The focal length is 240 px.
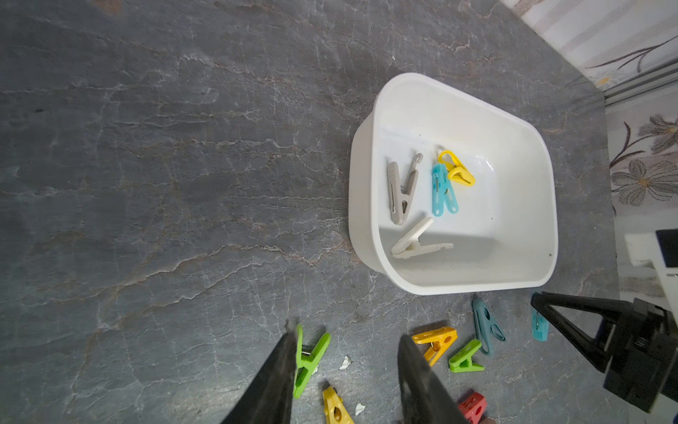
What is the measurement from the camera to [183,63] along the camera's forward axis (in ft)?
0.58

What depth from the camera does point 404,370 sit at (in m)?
0.07

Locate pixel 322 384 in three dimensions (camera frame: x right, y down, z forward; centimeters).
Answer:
(-1.9, 13.7, 19.8)

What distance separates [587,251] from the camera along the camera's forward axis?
43.2 cm

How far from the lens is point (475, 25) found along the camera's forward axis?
346 mm

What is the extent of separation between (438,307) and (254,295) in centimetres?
19.5

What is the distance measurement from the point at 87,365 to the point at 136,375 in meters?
0.03

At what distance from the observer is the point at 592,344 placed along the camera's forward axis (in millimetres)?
244

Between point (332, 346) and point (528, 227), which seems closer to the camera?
point (332, 346)

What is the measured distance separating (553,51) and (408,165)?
449 mm

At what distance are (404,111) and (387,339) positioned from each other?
20.6 cm

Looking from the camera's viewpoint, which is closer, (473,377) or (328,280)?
(328,280)

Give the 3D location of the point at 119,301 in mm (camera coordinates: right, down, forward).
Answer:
(-141, 54, 148)

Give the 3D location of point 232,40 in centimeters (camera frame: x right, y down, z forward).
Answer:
(-9.1, -12.9, 19.3)

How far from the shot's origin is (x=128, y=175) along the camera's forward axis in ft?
0.51

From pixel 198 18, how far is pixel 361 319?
27.0 centimetres

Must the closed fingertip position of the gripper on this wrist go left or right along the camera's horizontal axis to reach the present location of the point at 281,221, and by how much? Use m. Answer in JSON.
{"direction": "left", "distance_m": 0.052}

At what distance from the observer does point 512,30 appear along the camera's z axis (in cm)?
39.3

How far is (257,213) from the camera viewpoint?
18.9 cm

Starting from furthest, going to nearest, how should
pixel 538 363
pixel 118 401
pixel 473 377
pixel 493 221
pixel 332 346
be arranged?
pixel 538 363
pixel 493 221
pixel 473 377
pixel 332 346
pixel 118 401

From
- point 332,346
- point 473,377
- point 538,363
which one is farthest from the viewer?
point 538,363

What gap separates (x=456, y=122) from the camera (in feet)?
0.81

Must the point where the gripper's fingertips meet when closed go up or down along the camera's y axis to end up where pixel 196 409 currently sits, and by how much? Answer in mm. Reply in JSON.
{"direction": "down", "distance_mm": 76}

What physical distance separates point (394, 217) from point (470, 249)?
12.4 centimetres

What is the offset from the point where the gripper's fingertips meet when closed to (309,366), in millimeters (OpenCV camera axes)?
(-27, 64, 90)

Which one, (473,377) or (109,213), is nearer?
(109,213)

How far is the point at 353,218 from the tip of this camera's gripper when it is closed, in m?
0.11
